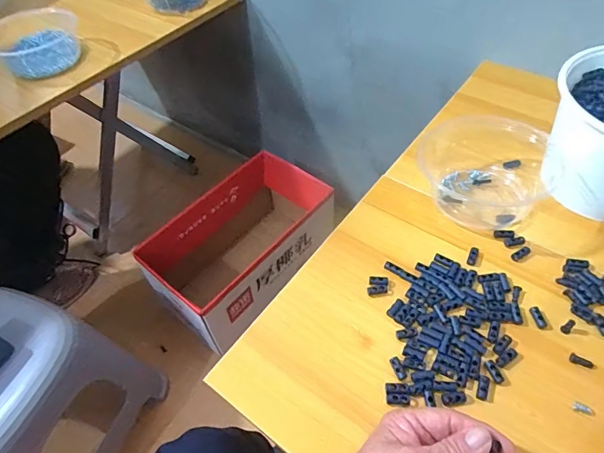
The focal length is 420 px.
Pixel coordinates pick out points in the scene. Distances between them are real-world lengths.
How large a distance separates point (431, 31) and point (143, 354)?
80.8 centimetres

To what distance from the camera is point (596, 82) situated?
0.417 metres

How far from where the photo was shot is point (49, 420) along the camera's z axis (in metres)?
0.555

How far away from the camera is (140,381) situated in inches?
28.12

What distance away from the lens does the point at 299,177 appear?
91.2cm

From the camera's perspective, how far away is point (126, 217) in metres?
1.089

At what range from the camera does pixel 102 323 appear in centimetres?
89.6

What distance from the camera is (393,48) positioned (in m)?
0.707

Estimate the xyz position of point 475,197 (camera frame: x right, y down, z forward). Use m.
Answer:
(0.185, -0.032, 0.446)

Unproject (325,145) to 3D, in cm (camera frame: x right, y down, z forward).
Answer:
(5.4, -18.8, 96.5)

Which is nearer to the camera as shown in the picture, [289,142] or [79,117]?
[289,142]

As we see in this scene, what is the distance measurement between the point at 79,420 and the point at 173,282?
327mm

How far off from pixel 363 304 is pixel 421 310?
51mm

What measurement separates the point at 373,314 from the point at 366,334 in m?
0.020

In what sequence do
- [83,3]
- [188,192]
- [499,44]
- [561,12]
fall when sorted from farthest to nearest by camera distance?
[188,192]
[83,3]
[499,44]
[561,12]

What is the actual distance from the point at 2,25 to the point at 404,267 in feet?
2.463

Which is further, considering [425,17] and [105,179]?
[105,179]

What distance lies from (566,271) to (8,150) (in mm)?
758

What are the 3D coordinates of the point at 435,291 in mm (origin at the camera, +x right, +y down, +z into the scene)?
(120, 59, 378)

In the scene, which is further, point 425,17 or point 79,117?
point 79,117

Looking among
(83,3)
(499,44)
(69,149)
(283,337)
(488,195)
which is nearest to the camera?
(283,337)

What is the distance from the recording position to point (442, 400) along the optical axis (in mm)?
323

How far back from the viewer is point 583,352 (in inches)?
13.41
